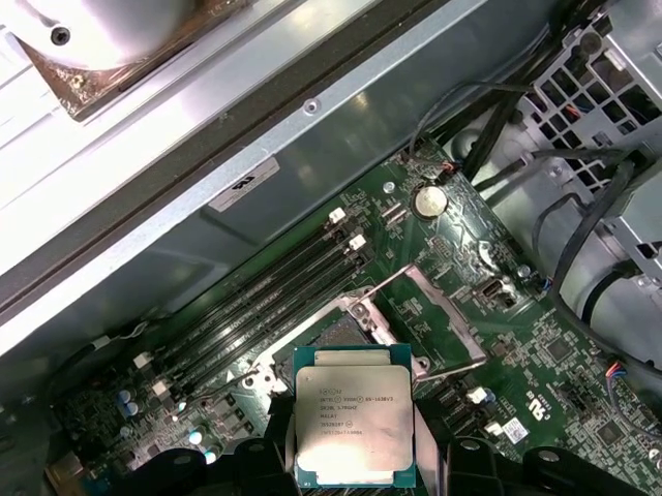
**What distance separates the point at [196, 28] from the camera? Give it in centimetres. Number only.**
29.0

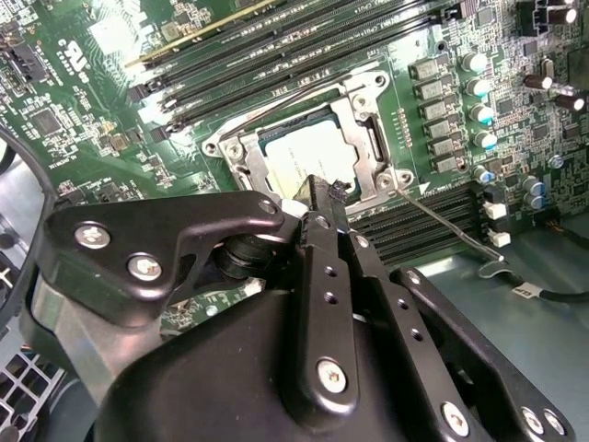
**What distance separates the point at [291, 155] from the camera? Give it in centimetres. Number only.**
19.0

